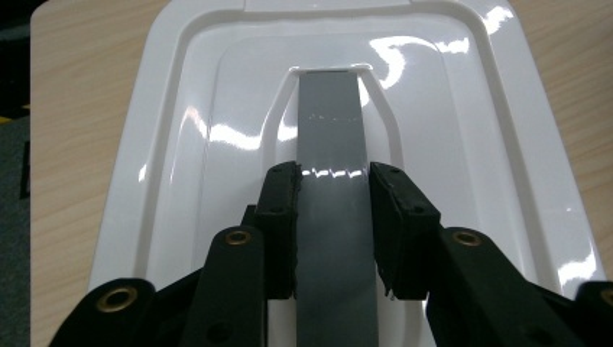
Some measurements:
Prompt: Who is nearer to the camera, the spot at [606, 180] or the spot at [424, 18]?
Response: spot at [424, 18]

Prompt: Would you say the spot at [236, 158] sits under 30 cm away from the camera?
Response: yes

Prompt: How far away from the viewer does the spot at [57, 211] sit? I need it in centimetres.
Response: 20.1

